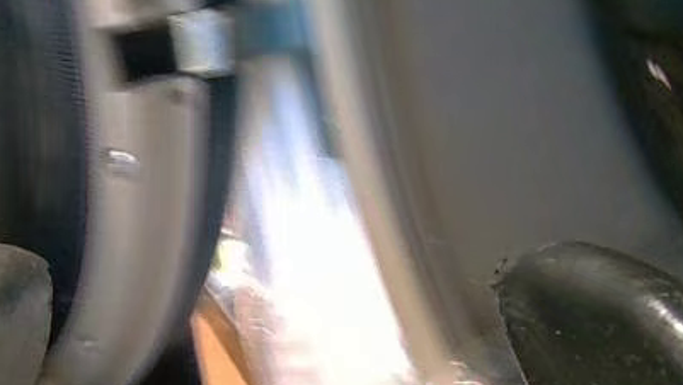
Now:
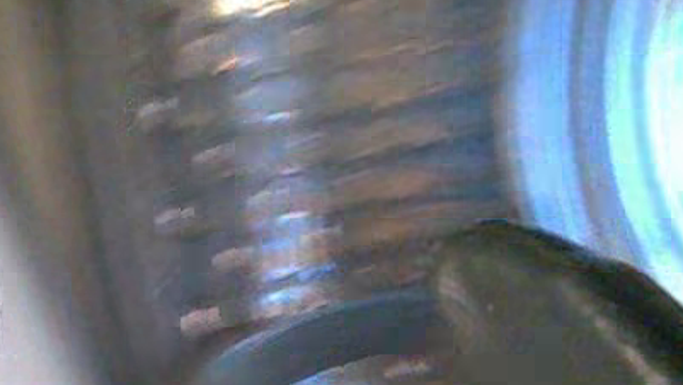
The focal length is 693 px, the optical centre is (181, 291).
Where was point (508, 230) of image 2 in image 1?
on the gripper
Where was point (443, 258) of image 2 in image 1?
on the gripper
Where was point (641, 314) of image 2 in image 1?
on the gripper
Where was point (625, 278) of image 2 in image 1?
on the gripper
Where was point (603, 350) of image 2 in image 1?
on the gripper
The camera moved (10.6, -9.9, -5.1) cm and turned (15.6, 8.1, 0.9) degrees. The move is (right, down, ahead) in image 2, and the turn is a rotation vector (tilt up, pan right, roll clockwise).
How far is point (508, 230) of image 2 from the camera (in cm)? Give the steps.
Match in image 1: it moves with the camera, so can't triangulate
Depth: about 9.0 cm
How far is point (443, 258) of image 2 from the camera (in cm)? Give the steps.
Match in image 1: it moves with the camera, so can't triangulate
Depth: about 9.8 cm
